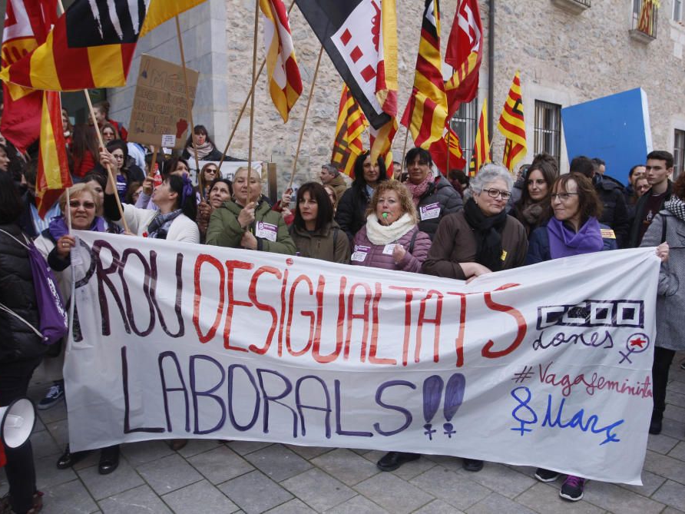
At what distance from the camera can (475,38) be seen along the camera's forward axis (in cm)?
512

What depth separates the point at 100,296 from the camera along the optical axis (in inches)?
124

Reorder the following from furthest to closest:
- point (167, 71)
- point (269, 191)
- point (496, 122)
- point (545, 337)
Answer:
point (496, 122) → point (269, 191) → point (167, 71) → point (545, 337)

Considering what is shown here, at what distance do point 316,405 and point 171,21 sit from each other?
6927 mm

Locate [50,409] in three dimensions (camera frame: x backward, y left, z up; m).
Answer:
(-3.91, 2.16, -1.12)

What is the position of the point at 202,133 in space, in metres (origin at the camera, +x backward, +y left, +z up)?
(-6.97, 1.85, 1.64)

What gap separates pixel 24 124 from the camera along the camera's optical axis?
3278mm

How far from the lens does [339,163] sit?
19.4 ft

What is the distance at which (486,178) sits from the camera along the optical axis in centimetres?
325

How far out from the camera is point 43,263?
2739mm

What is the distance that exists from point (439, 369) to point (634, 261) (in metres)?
1.27

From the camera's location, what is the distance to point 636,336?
9.42 ft

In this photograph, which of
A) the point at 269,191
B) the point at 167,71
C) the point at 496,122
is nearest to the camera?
the point at 167,71

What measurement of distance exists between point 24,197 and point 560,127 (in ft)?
40.2

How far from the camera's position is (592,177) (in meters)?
5.23

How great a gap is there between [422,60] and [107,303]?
10.3ft

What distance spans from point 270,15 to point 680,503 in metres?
3.58

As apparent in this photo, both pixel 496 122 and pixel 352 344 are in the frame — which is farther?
pixel 496 122

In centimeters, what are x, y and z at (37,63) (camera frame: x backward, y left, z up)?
(-291, 168, 107)

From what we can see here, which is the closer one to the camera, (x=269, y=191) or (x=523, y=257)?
(x=523, y=257)

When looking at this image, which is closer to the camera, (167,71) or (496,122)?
(167,71)

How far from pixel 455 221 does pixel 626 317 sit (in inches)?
43.9

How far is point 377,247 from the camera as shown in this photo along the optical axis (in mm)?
3689
